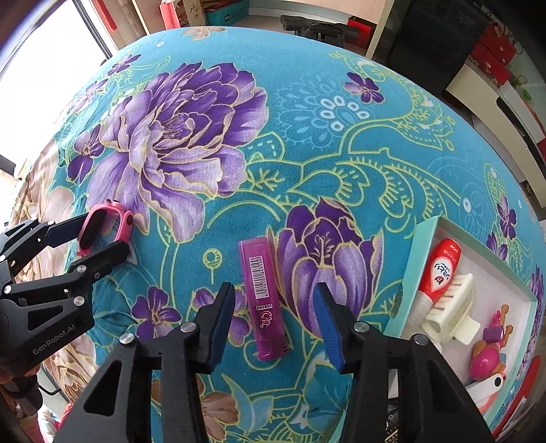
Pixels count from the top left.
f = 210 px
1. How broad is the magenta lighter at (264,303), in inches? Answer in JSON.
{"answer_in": 0.8}
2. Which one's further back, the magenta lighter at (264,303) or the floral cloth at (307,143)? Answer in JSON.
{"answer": "floral cloth"}
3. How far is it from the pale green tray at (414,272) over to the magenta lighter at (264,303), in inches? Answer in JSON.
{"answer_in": 4.0}
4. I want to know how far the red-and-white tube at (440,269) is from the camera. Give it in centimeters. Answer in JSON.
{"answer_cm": 11.4}
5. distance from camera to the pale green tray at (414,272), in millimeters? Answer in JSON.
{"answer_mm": 116}
